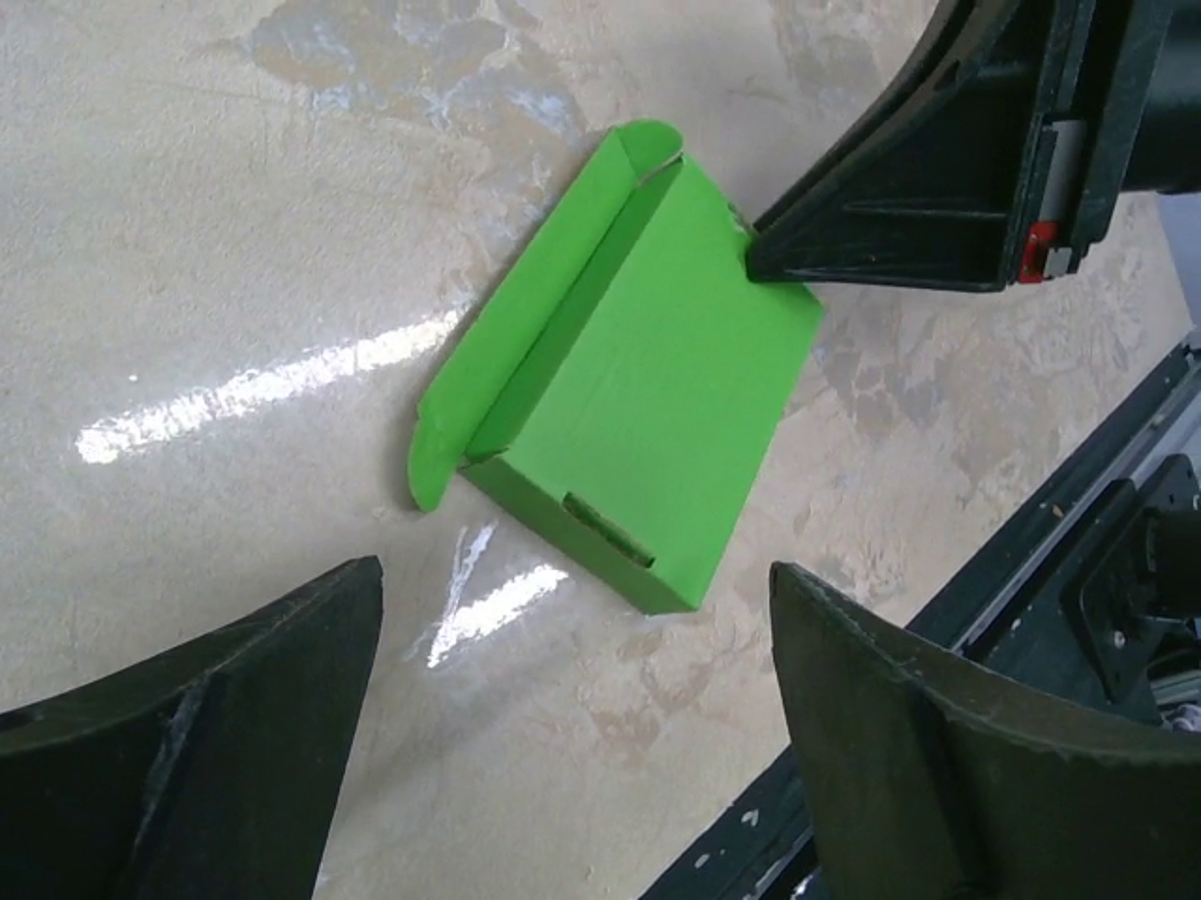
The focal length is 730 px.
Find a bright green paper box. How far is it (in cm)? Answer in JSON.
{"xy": [610, 398], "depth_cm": 21.1}
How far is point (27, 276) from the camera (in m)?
0.16
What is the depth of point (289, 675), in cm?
10.4
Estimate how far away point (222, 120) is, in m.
0.19
